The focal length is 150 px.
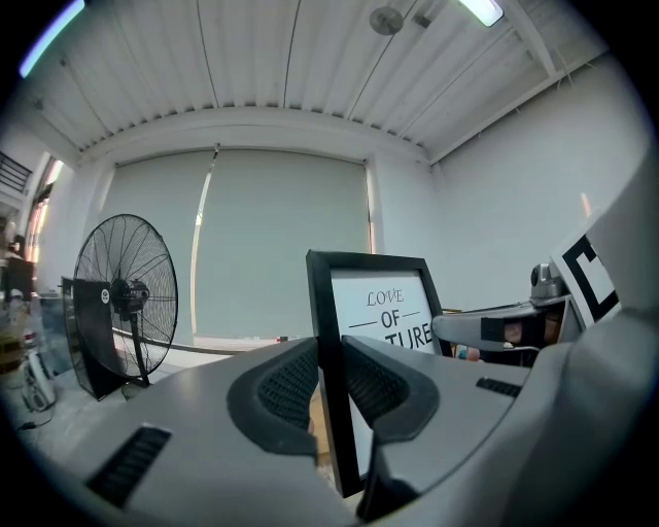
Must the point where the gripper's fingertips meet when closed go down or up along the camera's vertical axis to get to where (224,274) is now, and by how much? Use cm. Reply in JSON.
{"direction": "down", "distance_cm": 8.1}

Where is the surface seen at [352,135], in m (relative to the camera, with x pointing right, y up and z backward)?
(0.288, 1.676, -1.713)

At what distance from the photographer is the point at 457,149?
68.16 inches

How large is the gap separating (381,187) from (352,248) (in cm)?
88.5

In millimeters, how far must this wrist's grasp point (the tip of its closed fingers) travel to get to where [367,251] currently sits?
1915

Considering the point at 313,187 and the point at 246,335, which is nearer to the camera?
the point at 246,335

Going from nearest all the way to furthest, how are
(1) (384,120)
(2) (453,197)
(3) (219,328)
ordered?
(3) (219,328), (1) (384,120), (2) (453,197)

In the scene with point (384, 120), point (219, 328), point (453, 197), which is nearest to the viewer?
point (219, 328)

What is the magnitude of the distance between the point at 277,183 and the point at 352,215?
1.022 meters

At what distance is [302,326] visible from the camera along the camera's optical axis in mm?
1667

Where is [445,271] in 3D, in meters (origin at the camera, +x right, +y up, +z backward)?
(1.729, -0.141, -2.043)

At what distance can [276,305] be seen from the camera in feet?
5.296

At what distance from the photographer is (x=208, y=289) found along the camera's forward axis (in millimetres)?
1427

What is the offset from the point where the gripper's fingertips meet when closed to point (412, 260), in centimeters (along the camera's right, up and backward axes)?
(8.9, 5.5, -6.3)

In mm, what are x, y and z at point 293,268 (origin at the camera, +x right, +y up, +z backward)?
(-411, -69, -1701)

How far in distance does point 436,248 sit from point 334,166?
187.5cm

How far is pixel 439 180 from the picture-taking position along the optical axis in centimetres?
211.7

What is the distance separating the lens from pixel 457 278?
1934mm

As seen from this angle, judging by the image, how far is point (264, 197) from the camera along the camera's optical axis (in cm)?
167.0

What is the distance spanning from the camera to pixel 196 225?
1433mm

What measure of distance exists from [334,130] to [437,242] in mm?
2114

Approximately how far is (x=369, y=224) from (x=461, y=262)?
1495 mm

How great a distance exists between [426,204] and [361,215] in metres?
1.080

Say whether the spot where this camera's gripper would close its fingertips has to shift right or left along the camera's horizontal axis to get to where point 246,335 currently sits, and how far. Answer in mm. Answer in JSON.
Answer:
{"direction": "left", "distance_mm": 933}

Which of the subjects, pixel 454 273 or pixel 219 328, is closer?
pixel 219 328

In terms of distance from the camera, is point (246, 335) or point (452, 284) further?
point (452, 284)

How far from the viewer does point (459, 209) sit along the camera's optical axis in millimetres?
1876
